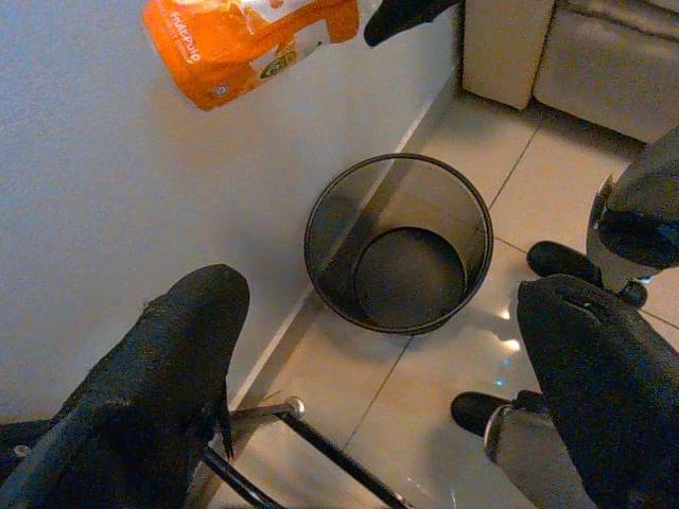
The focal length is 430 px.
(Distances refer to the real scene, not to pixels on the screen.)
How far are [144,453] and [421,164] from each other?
0.68 meters

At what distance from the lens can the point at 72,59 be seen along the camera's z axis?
0.917ft

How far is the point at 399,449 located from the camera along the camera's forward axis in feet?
2.39

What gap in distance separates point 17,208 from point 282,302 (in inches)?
18.34

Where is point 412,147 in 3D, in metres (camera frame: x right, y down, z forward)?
(0.134, -0.205, 0.840)

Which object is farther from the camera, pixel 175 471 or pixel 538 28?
pixel 538 28

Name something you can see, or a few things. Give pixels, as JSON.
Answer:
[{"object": "beige sofa", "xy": [594, 53]}]

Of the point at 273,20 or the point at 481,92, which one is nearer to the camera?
the point at 273,20

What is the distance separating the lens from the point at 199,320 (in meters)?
0.08

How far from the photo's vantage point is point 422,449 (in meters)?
0.72

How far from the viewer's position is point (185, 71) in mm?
221

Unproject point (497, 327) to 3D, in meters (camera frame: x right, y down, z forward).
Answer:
(0.266, 0.127, 0.747)

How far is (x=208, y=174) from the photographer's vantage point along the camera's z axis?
43.3 cm

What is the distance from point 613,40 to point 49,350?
0.80 m

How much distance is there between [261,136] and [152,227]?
0.503 feet

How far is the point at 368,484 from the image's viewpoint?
671 millimetres

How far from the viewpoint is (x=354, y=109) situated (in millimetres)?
619

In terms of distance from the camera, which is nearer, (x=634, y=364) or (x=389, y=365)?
(x=634, y=364)
